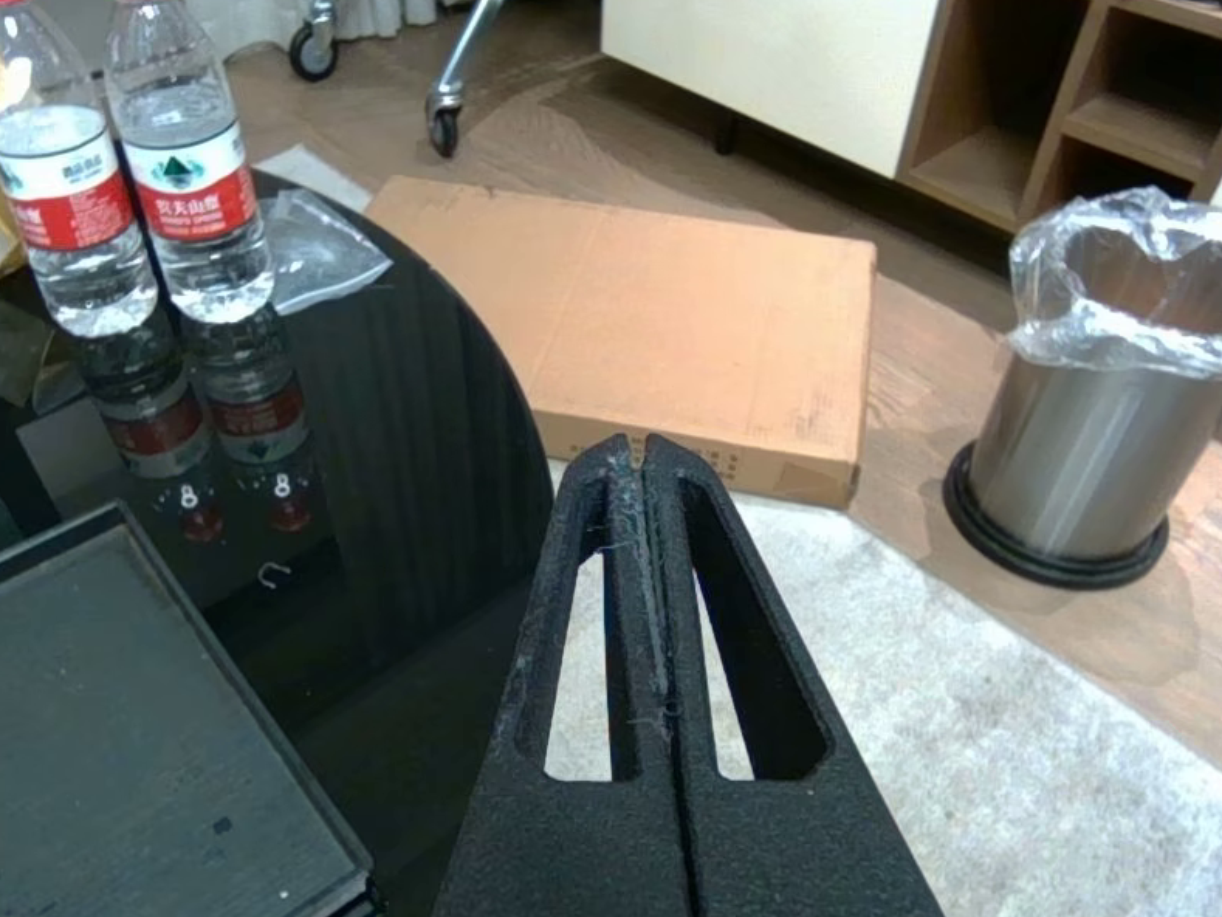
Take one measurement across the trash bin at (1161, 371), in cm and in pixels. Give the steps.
Real size ≈ 38.1 cm
Edges: (1099, 588), (1208, 208)
Apparent size = √((1208 - 1099)² + (588 - 208)²) = 395 px
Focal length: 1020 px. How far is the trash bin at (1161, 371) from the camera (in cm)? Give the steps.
Depth = focal length · real size / apparent size = 1020 · 38.1 / 395 = 98.4 cm
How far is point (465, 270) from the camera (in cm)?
132.8
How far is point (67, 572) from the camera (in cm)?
47.6
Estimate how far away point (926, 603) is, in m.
1.04
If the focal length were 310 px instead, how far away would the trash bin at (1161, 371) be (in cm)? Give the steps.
Depth = focal length · real size / apparent size = 310 · 38.1 / 395 = 29.9 cm
